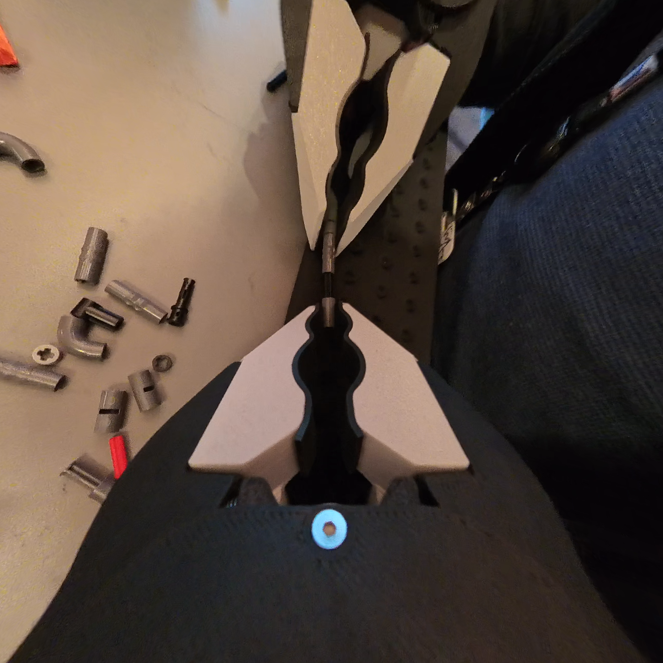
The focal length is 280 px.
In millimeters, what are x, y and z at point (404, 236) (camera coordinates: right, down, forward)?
(52, -67, 200)

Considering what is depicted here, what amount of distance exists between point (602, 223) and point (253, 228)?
0.582ft

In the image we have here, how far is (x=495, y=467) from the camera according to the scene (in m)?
0.063

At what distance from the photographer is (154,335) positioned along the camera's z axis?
0.129 m

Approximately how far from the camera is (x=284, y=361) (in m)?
0.093

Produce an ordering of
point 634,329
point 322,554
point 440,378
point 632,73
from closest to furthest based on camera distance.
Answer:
point 322,554
point 440,378
point 634,329
point 632,73

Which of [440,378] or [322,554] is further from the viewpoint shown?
[440,378]

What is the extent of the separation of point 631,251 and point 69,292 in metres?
0.240

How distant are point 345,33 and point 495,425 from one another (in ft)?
0.688

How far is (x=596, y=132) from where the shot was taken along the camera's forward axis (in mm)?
151

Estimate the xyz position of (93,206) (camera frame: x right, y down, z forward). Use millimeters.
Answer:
(-106, -56, 127)

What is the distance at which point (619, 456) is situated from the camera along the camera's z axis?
118 mm

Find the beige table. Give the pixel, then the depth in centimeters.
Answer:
[140,142], 14.3 centimeters

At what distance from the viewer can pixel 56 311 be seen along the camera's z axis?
0.113 m

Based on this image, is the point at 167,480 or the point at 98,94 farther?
the point at 98,94

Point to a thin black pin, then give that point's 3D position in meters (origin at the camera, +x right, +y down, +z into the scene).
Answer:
(328,287), at (-0.001, -0.023, 0.148)

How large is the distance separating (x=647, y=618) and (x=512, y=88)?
356 mm

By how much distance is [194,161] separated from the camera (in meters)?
0.155

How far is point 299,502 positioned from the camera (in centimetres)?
12.8

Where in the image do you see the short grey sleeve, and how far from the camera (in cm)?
(328, 313), 13.4 cm
